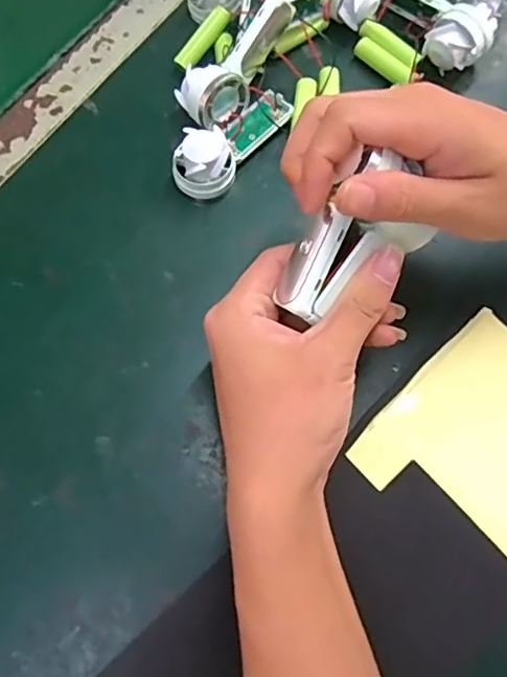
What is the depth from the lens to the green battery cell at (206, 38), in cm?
41.8
